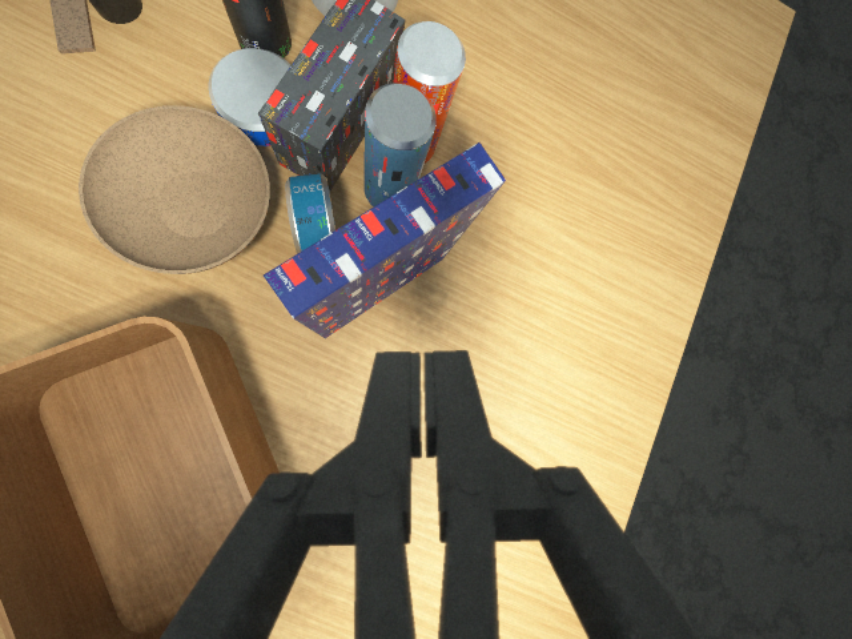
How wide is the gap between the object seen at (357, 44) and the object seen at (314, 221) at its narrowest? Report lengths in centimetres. Approx. 0.5cm.
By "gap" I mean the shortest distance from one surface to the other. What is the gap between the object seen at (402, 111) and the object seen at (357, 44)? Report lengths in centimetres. Approx. 2.4cm.
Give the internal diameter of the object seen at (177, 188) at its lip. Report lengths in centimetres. Approx. 14.9cm.
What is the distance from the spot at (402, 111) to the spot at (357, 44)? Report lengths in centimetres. Approx. 10.8cm.
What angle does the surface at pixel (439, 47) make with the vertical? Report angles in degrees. Approx. 90 deg.
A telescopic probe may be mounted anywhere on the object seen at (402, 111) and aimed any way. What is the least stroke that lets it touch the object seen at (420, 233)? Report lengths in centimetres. Approx. 3.9cm.
